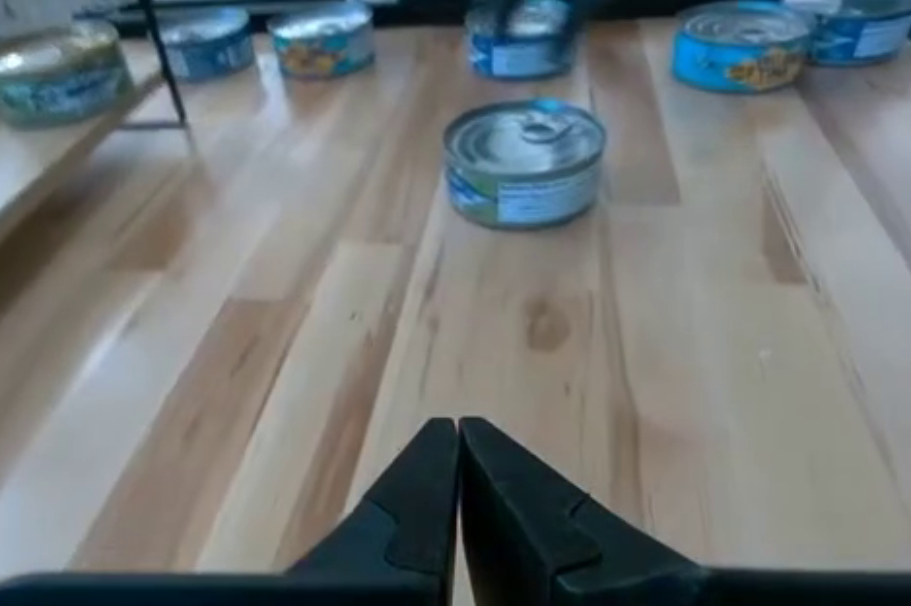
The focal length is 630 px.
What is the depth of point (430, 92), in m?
0.468
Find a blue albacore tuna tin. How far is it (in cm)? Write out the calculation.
Pixel: (208, 41)
Endpoints: (167, 50), (250, 36)
Size in the image = sqrt((250 - 167)^2 + (50 - 36)^2) = 84 px
True size ≈ 7.0 cm
Distance from the camera = focal length * true size / size in the image = 630 * 7.0 / 84 = 52.5 cm
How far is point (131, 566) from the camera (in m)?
0.206
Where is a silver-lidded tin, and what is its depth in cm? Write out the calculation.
Pixel: (325, 33)
Endpoints: (276, 53), (371, 30)
Size in the image = sqrt((371 - 276)^2 + (53 - 30)^2) = 98 px
True size ≈ 7.8 cm
Distance from the camera = focal length * true size / size in the image = 630 * 7.8 / 98 = 50.1 cm
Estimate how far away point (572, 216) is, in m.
0.325
